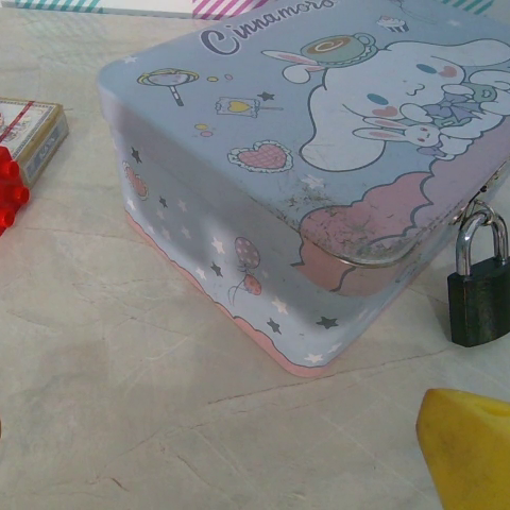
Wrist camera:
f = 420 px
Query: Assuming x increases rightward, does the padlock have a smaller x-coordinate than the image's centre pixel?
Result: no
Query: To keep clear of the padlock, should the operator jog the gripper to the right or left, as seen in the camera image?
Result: left
